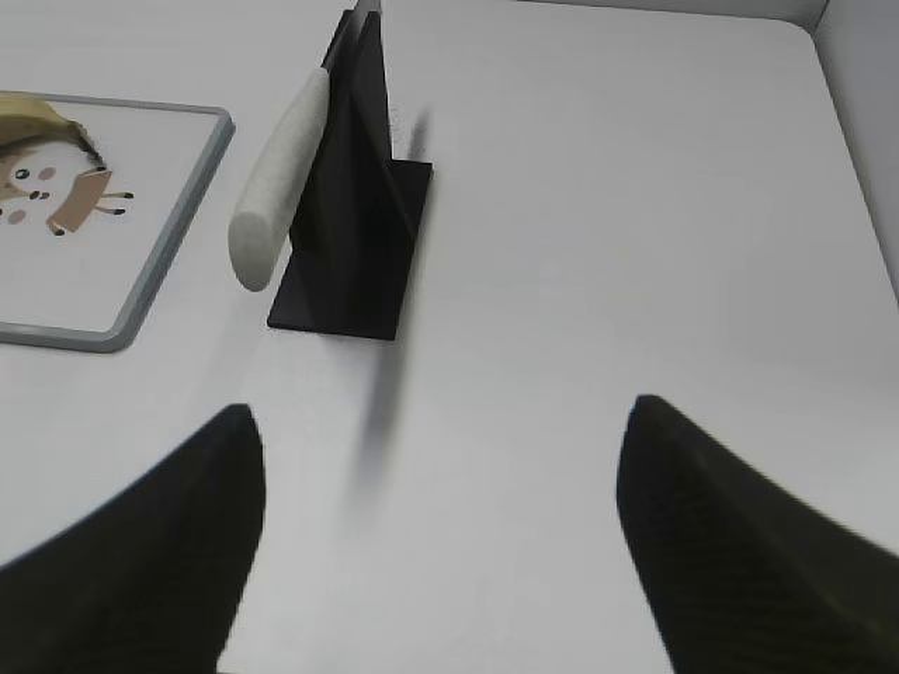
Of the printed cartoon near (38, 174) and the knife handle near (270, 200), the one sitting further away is the printed cartoon.
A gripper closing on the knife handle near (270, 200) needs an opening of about 2.2 cm.
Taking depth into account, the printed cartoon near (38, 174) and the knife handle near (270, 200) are 30.9 cm apart.
